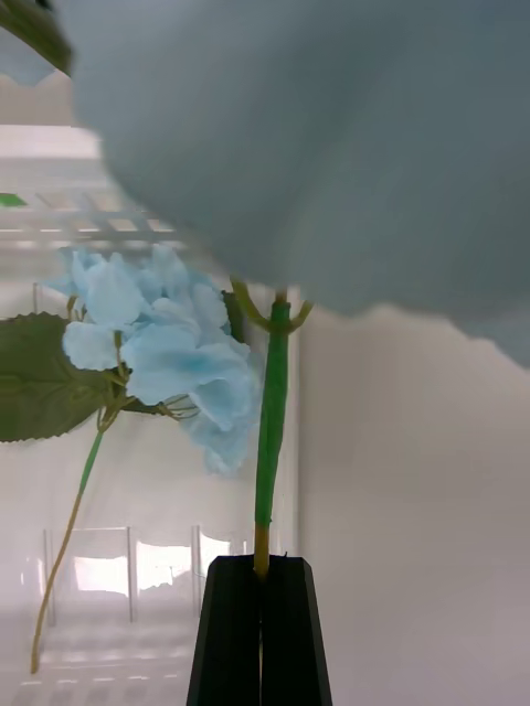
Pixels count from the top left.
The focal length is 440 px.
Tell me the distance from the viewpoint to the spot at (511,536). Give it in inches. Approx. 13.6 inches.
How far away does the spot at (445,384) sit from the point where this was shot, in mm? Approx. 333 millimetres.
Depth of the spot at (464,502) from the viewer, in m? Approx. 0.340 metres.
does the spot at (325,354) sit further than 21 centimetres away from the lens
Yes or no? Yes.
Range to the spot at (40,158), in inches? Approx. 7.5 inches.
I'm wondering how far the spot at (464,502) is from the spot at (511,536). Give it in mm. Approx. 51 millimetres.
